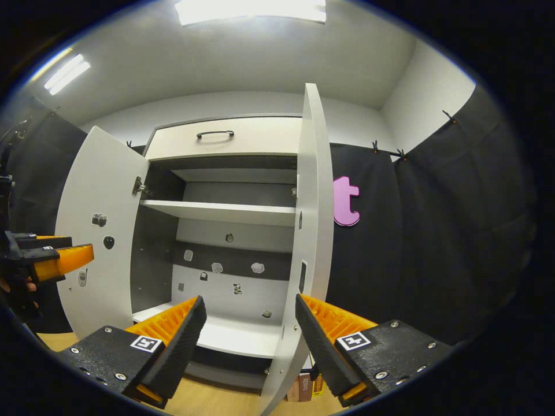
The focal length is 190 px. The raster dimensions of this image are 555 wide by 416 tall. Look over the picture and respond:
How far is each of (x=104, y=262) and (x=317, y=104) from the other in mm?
561

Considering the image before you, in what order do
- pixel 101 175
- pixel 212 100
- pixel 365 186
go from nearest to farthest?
pixel 101 175, pixel 365 186, pixel 212 100

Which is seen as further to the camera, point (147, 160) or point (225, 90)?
point (225, 90)

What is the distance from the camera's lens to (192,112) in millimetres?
1455

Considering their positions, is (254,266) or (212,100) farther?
(212,100)

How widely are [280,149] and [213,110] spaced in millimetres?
1503

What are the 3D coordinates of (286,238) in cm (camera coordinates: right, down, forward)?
(3.4, 12.5, 65.5)

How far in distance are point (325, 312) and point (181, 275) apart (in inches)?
26.40

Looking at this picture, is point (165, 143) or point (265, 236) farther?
point (265, 236)

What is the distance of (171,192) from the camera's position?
58.3 centimetres

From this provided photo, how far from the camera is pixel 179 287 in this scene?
58.7 centimetres

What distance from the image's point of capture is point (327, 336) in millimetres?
80

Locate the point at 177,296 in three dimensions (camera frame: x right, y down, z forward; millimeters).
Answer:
(-383, 400, 575)

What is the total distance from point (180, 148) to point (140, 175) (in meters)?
0.151

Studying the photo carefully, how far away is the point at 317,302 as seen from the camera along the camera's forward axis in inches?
4.91

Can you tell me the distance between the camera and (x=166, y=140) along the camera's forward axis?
46.8 cm

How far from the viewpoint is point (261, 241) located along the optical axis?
0.651 metres

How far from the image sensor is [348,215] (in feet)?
2.758

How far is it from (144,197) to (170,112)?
1646mm

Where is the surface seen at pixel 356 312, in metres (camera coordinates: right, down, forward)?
(0.394, 0.535, 0.675)

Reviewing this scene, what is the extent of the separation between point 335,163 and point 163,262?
0.947 m

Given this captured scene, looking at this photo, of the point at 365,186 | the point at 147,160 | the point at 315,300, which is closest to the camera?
the point at 315,300

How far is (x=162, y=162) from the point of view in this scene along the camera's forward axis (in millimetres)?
467
